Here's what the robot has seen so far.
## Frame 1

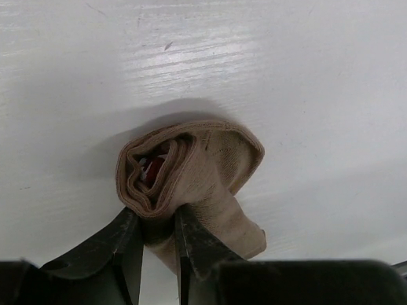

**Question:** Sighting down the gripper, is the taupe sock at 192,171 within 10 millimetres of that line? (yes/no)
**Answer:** no

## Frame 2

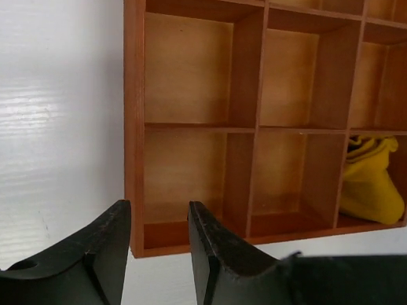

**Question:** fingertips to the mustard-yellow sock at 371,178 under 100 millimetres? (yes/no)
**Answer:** no

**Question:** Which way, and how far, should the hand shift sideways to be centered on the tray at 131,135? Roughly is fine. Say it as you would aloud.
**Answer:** left by twenty millimetres

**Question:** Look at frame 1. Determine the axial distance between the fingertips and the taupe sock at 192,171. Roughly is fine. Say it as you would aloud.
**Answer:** nine millimetres

